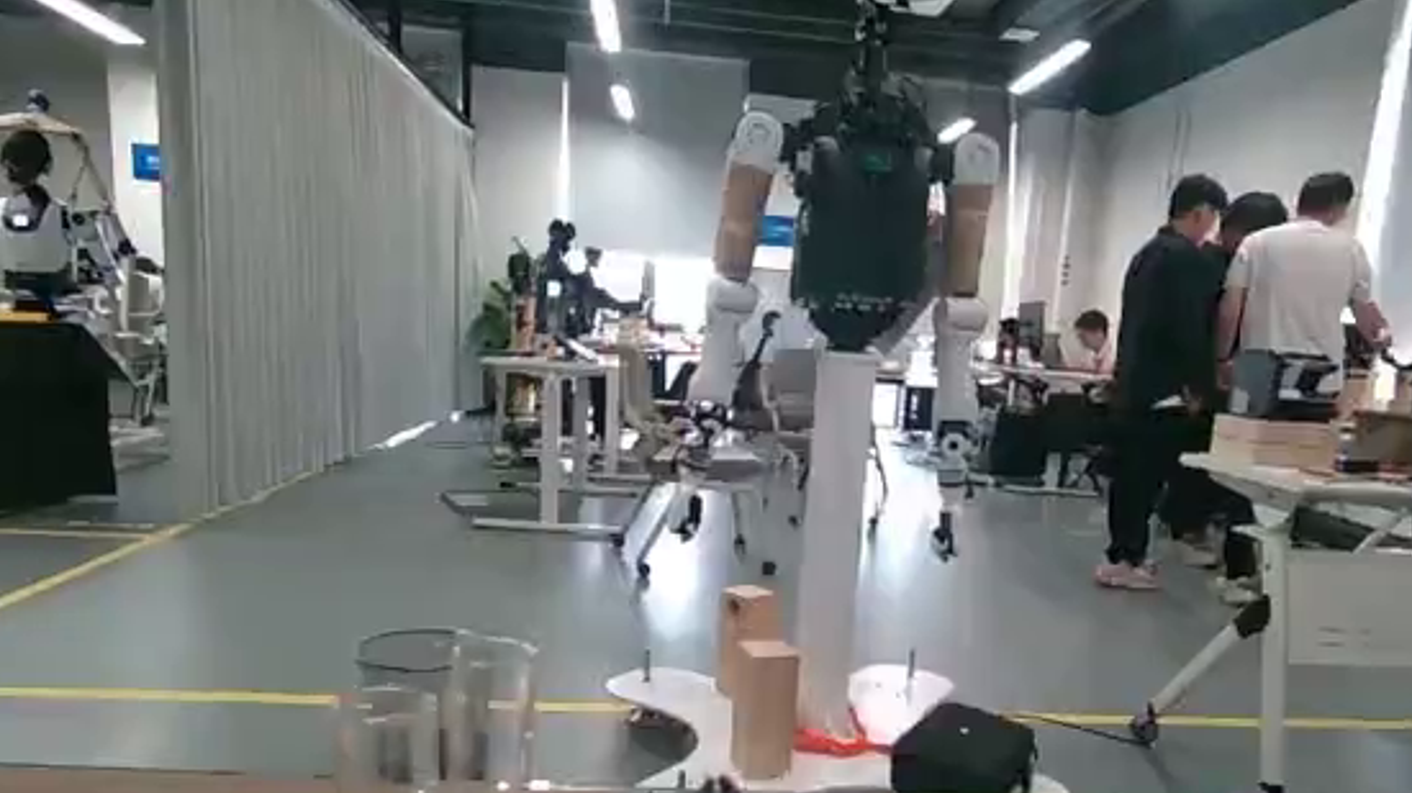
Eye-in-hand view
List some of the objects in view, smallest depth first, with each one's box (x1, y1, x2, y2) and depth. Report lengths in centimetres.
wooden block: [732, 639, 801, 780], 181.1 cm
wooden box: [1209, 416, 1340, 472], 216.7 cm
wooden block: [716, 585, 783, 695], 217.0 cm
white desk: [475, 354, 621, 541], 415.0 cm
white desk: [976, 362, 1112, 498], 647.6 cm
black bag: [988, 408, 1050, 480], 673.2 cm

